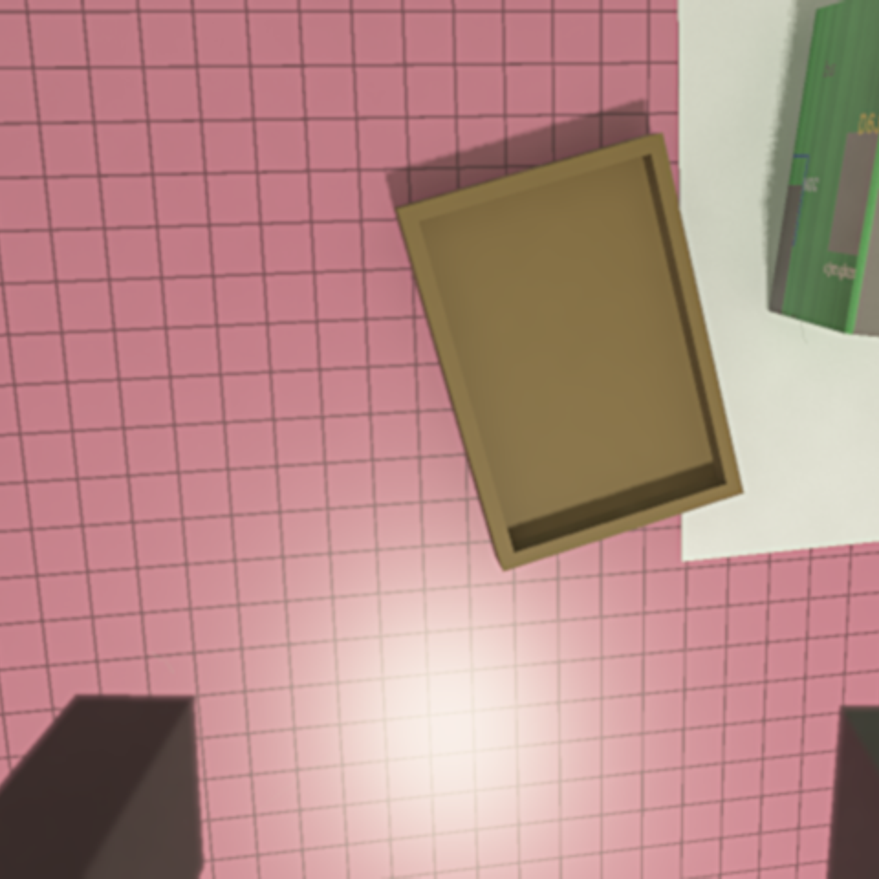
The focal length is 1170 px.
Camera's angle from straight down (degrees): 15
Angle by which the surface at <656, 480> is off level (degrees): 0
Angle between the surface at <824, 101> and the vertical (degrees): 0
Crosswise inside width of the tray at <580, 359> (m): 0.060
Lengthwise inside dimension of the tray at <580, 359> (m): 0.089
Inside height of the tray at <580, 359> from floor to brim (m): 0.008
